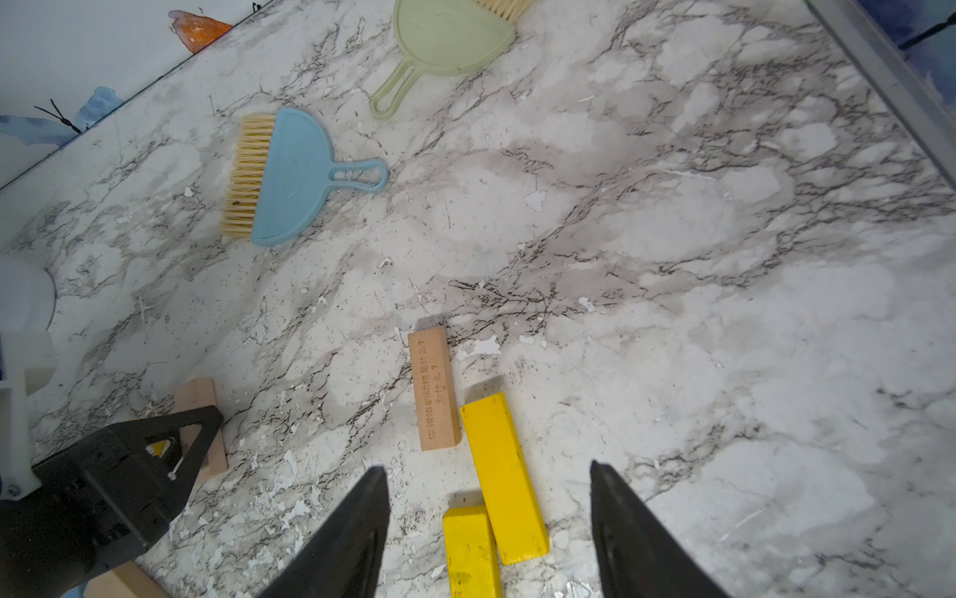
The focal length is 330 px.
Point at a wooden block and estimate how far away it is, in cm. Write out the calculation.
Position in the image: (439, 428)
Endpoints: (414, 391), (453, 386)
Size in the image = √((453 - 414)² + (391 - 386)²) = 39 px
Physical size ≈ 2.8 cm
Distance from the camera = focal length · physical size / size in the image = 330 · 2.8 / 39 = 23.7 cm
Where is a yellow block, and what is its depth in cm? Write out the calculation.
Position in the image: (496, 453)
Endpoints: (480, 486), (527, 472)
Size in the image = √((527 - 480)² + (486 - 472)²) = 49 px
Physical size ≈ 3.1 cm
Distance from the camera = focal length · physical size / size in the image = 330 · 3.1 / 49 = 20.9 cm
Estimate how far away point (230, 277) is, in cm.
30.2
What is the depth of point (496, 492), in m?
0.211
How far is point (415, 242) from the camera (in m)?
0.267
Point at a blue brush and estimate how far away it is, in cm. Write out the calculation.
Position in the image: (284, 181)
Endpoints: (296, 235), (320, 125)
Size in the image = √((320 - 296)² + (235 - 125)²) = 113 px
Physical size ≈ 9.5 cm
Distance from the camera = focal length · physical size / size in the image = 330 · 9.5 / 113 = 27.7 cm
